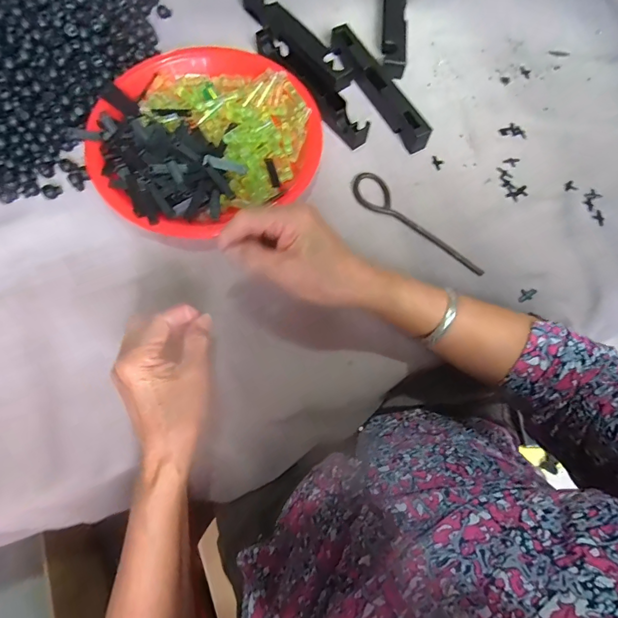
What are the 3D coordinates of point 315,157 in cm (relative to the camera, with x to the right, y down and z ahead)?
(0.8, -17.7, 43.6)

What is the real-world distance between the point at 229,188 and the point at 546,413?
37.7cm

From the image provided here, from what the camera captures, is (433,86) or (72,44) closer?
(72,44)

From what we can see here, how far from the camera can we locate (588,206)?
44.3cm

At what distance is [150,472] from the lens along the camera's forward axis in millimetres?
269

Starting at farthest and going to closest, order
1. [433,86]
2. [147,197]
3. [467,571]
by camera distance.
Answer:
[433,86]
[147,197]
[467,571]

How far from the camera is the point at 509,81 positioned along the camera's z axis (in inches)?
19.58

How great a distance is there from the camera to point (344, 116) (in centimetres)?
44.6

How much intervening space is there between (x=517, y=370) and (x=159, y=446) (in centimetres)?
29.1

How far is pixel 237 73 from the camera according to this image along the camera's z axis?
1.521 ft

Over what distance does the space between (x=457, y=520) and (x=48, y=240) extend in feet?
1.54

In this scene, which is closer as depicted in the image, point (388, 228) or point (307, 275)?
point (307, 275)

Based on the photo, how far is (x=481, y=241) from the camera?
416 millimetres

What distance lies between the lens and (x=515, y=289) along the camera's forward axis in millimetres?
404

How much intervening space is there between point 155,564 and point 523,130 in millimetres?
594

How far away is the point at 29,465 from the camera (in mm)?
334

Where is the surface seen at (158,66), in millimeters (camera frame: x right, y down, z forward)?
(-185, -297, 456)

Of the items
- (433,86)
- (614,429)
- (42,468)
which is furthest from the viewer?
(433,86)

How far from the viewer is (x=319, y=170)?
1.424 feet

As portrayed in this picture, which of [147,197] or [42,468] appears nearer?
[42,468]

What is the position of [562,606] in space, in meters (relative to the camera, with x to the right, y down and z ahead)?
(0.123, 0.145, 0.181)

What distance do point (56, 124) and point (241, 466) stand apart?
436 mm

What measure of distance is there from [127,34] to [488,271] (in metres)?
0.53
